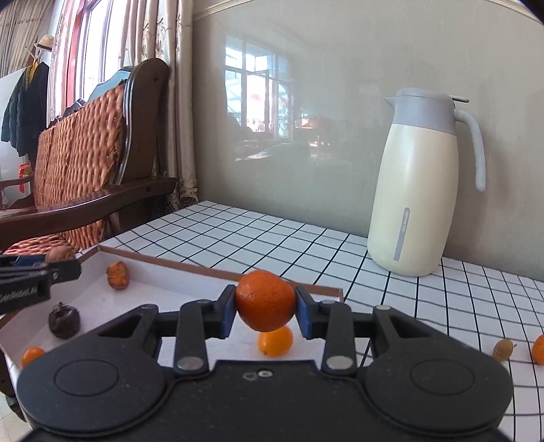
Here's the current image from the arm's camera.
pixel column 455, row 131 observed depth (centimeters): 26.3
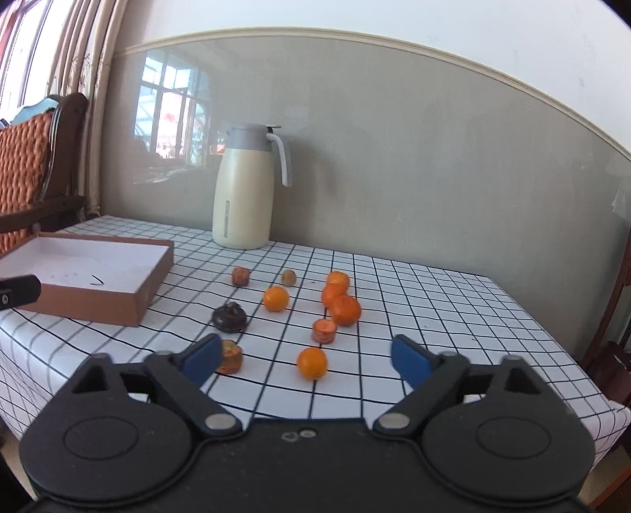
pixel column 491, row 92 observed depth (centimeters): 56.0
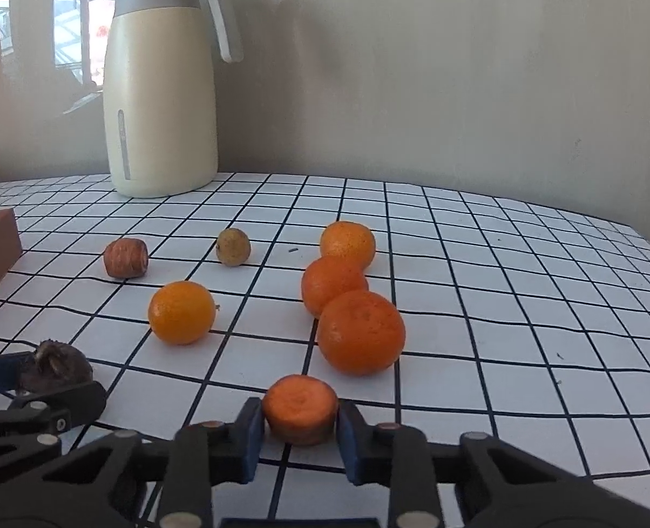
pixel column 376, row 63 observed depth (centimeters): 45.9
